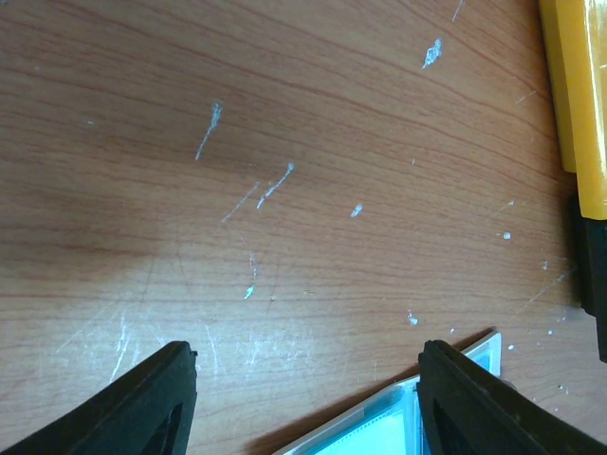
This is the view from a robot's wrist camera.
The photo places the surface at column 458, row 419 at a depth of three inches.
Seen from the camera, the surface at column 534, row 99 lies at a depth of seven inches.
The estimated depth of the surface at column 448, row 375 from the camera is three inches.
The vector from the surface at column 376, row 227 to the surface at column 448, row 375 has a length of three inches.
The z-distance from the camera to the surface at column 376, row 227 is six inches.
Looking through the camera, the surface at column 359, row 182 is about six inches away.
